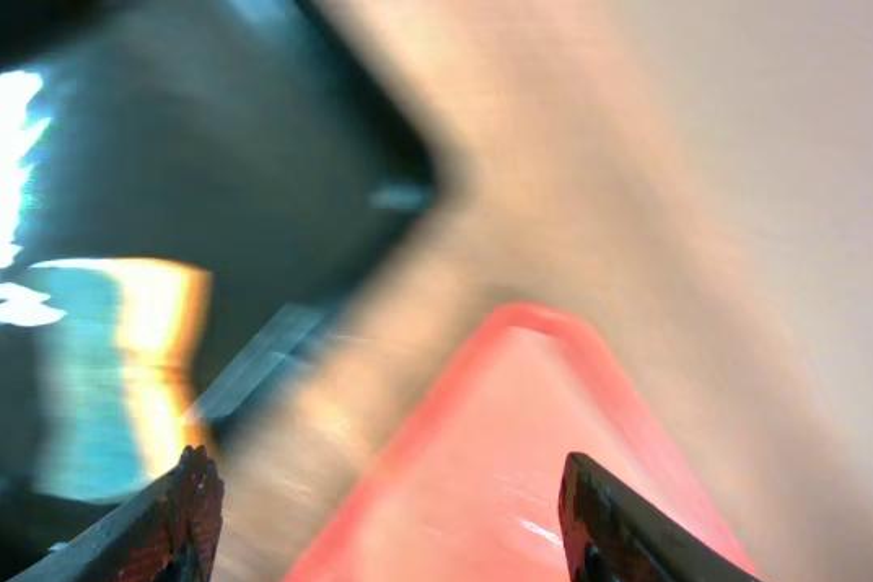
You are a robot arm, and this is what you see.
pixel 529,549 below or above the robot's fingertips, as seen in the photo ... Below
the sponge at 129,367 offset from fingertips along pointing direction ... 12.3 cm
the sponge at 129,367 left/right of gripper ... Left
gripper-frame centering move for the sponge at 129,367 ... 11.4 cm to the left / 5.8 cm down
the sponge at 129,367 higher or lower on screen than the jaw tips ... Higher
